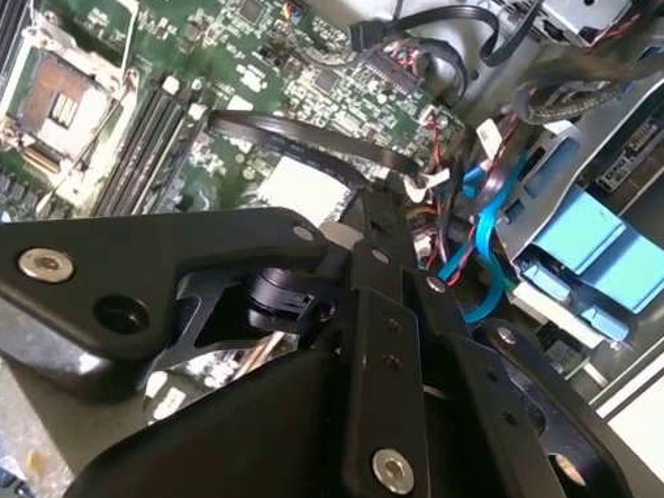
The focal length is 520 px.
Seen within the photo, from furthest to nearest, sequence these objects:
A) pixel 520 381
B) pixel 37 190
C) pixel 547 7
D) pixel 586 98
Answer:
pixel 37 190 > pixel 547 7 > pixel 586 98 > pixel 520 381

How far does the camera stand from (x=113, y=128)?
340 mm

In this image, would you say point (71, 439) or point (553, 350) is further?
point (553, 350)

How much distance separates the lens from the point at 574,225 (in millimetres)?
190

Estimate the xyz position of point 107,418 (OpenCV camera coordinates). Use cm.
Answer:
(-2.8, 2.2, 6.7)

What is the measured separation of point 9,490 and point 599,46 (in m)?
0.389

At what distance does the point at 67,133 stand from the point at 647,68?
33.3cm

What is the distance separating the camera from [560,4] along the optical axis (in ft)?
0.691

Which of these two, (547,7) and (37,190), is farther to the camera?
(37,190)

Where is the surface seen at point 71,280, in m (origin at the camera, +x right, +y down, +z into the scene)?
(-0.035, 0.004, 0.071)

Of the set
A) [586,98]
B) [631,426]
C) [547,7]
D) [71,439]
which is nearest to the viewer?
[71,439]

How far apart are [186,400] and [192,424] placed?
358 millimetres

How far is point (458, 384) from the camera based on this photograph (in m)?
0.088

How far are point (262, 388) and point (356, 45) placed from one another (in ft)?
0.792

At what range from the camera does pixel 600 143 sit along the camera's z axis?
0.617ft

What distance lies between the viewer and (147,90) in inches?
12.82

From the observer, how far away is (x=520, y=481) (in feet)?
0.223

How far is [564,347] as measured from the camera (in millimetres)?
228

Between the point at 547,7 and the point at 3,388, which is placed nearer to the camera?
the point at 3,388

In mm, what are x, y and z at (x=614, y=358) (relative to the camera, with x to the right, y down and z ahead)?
(123, 48, 218)

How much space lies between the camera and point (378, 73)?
304mm

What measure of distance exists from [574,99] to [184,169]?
9.61 inches
